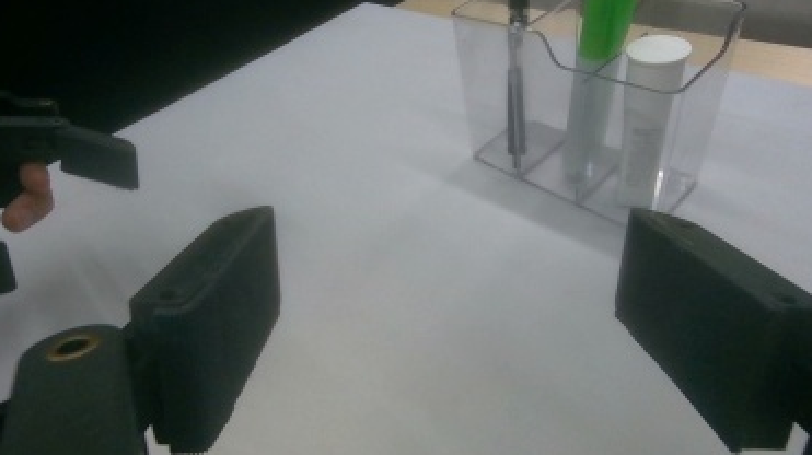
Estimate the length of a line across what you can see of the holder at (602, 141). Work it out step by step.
Actual span ~ 13.0 cm
Opposite edges: (465, 86), (715, 116)
Apparent span = sqrt((715 - 465)**2 + (116 - 86)**2) = 252 px
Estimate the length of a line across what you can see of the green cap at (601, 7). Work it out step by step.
Actual span ~ 2.3 cm
Opposite edges: (584, 5), (632, 11)
Apparent span = sqrt((632 - 584)**2 + (11 - 5)**2) = 48 px
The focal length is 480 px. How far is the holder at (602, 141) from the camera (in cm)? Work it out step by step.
Depth = focal length * actual span / apparent span = 480 * 13.0 / 252 = 24.8 cm
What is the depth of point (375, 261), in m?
0.274
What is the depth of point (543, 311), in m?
0.229
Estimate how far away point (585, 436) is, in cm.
18.5
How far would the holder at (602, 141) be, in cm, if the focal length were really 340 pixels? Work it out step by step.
Depth = focal length * actual span / apparent span = 340 * 13.0 / 252 = 17.5 cm
